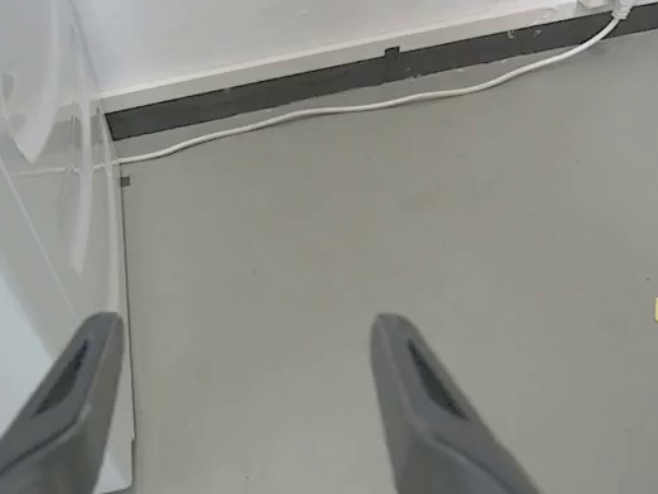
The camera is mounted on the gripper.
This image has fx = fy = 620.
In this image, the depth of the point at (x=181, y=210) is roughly 72.8 cm.
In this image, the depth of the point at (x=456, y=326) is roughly 61.5 cm.
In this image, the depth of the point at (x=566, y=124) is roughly 83.4 cm.
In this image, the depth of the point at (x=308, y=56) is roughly 85.8 cm.
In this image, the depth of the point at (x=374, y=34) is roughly 86.7 cm.
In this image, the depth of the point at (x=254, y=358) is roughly 58.4 cm.
